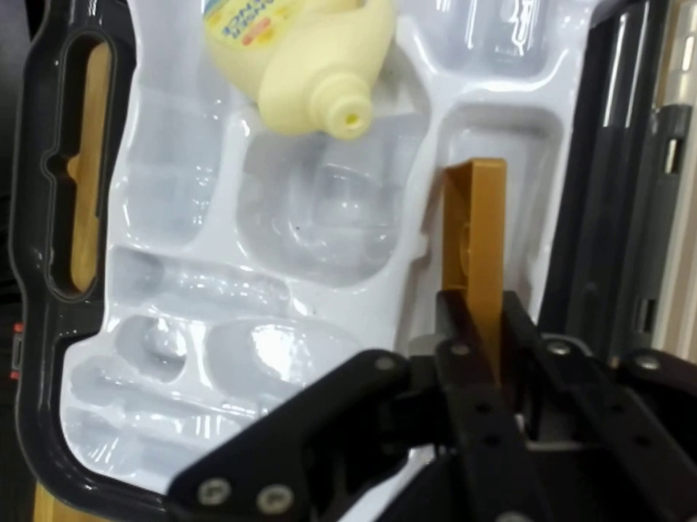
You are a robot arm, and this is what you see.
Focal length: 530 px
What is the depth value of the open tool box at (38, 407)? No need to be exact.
Approx. 22 cm.
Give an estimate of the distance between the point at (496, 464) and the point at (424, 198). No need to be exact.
Approx. 10 cm.
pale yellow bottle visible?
Yep.
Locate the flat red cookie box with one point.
Can't see any flat red cookie box.
